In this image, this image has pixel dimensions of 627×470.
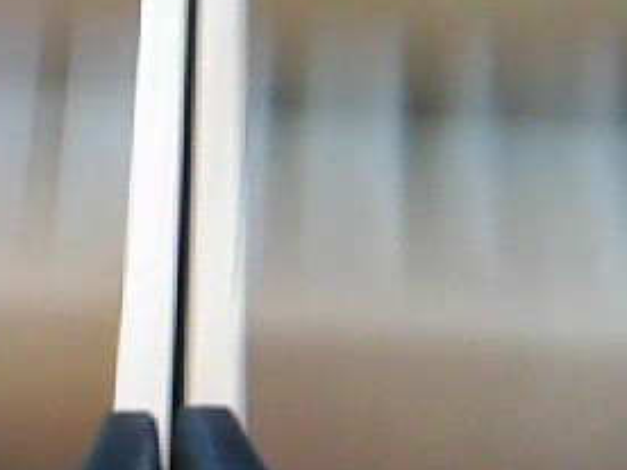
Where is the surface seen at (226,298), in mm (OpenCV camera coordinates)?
(-20, 15, 257)

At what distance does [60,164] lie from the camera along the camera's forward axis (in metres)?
0.596

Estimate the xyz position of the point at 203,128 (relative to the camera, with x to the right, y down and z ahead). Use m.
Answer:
(-0.029, -0.028, 0.299)

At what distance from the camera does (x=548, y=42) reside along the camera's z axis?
69.5 cm

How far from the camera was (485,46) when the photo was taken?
0.690 m

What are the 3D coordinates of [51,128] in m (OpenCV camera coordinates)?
(-0.144, -0.059, 0.610)

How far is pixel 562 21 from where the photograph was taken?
68.7cm

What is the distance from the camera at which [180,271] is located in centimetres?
26.2

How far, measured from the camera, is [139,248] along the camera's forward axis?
0.268m

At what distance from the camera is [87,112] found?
0.617 metres

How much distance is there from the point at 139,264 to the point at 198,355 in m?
0.032

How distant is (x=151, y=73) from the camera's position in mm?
316

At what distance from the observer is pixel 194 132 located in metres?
0.297
